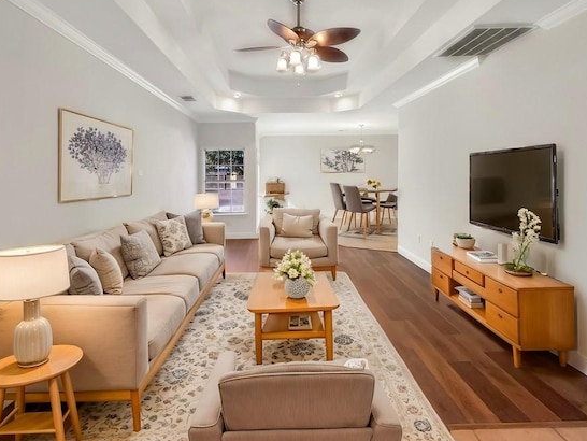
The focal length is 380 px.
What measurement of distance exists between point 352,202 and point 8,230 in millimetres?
6665

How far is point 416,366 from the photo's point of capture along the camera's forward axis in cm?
272

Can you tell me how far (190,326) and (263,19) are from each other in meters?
3.18

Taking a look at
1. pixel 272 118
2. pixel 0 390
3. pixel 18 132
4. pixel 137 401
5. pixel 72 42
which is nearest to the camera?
pixel 0 390

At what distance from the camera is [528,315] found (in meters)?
2.61

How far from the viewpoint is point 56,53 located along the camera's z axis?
9.30ft

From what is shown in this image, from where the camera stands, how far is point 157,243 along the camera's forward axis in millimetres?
4184

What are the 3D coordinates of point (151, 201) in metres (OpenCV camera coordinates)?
(-1.91, -0.25, 5.01)

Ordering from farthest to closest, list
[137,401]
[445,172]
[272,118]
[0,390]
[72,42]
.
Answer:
[272,118] > [445,172] > [72,42] > [137,401] > [0,390]

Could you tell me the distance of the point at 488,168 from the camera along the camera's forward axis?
142 inches

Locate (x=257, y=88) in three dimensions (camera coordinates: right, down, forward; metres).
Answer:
(-0.61, -2.22, 6.38)

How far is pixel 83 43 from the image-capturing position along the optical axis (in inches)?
125

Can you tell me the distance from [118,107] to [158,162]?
4.59 feet

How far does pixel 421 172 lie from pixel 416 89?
115 cm

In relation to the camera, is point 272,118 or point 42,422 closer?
point 42,422

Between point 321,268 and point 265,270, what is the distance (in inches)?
28.7

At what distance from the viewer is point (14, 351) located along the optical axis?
5.70 feet

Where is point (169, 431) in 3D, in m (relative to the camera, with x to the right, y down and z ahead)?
(-0.67, 1.15, 2.01)

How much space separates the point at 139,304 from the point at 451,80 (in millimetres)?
4220

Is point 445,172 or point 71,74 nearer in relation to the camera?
point 71,74

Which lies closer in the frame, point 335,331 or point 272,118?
point 335,331

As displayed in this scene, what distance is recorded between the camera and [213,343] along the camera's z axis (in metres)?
3.08

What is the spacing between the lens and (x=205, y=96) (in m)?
5.70
